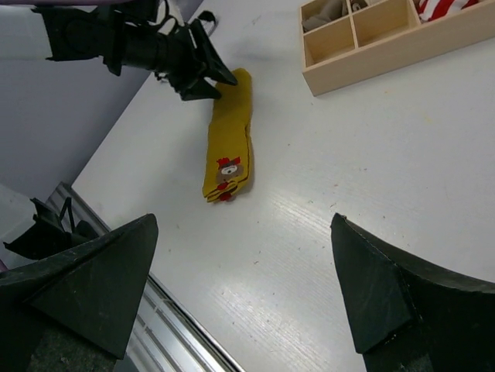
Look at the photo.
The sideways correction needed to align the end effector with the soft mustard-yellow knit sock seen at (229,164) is 3.5 centimetres to the left.
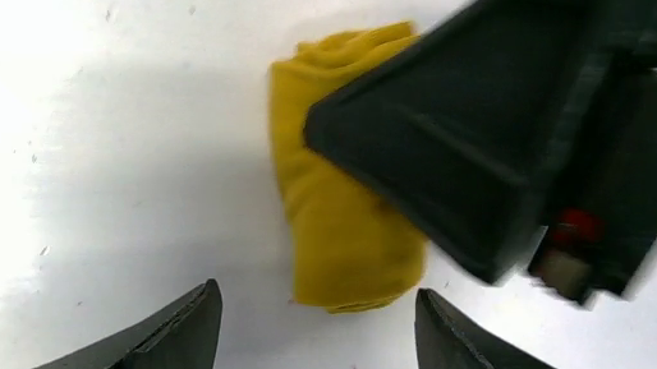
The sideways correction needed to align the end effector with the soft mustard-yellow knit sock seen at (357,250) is 1.2 centimetres to the right.
